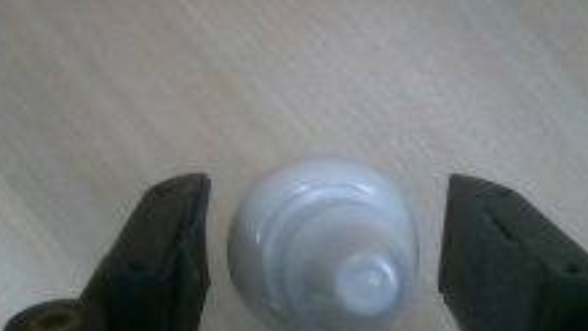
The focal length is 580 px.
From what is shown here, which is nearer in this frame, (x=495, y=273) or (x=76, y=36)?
(x=495, y=273)

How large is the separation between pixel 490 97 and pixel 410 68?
0.022 metres

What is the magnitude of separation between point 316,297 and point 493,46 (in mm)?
86

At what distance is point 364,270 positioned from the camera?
101 millimetres

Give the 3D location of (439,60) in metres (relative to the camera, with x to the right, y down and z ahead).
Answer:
(0.037, -0.027, 0.151)

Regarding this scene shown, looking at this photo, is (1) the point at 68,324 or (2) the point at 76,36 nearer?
(1) the point at 68,324

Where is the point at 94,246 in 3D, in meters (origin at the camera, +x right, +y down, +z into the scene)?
(-0.050, 0.020, 0.142)

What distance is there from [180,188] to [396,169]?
69 mm

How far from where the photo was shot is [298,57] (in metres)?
0.148

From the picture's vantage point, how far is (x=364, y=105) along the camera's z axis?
14.9 centimetres

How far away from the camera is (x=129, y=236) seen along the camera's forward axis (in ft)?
0.262

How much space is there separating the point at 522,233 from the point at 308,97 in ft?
0.254

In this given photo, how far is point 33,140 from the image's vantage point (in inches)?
5.61

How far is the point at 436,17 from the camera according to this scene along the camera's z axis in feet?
0.496

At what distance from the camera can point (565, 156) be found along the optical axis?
0.499 ft

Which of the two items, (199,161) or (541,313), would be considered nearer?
(541,313)

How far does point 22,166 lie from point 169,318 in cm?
9.0

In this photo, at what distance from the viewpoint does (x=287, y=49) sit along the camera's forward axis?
0.486ft

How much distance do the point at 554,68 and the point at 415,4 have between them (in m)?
0.040

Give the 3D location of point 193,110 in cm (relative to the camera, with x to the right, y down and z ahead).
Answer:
(-2.5, -1.4, 14.6)

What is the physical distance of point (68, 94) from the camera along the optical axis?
5.66 inches
